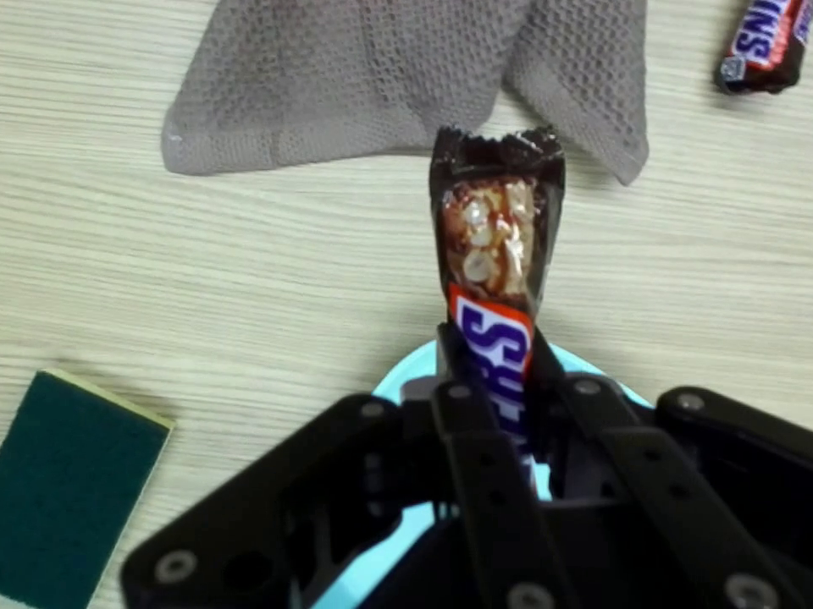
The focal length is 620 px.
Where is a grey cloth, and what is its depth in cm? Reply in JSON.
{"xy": [337, 85], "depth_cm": 30.4}
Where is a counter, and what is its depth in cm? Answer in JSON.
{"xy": [83, 255], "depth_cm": 31.1}
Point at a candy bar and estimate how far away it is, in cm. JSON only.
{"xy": [489, 237], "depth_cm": 14.3}
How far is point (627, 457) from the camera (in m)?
0.10
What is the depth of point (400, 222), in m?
0.31
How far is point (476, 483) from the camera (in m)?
0.09
